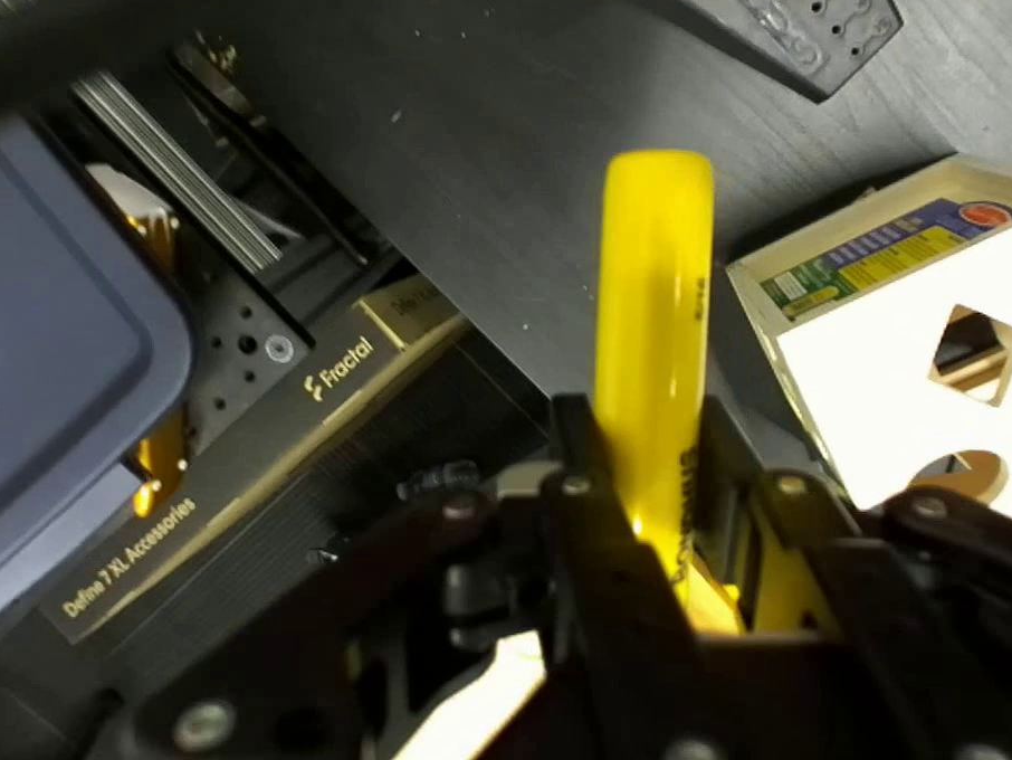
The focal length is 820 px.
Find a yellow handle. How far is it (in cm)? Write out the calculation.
Location: (659, 199)
Edges: (595, 371), (703, 377)
Apparent size = √((703 − 595)² + (377 − 371)²) = 108 px
Physical size ≈ 1.9 cm
Depth = focal length × physical size ÷ apparent size = 820 × 1.9 ÷ 108 = 14.4 cm
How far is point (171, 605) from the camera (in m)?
1.455
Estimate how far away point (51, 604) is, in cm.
69.0
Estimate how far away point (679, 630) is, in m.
0.089
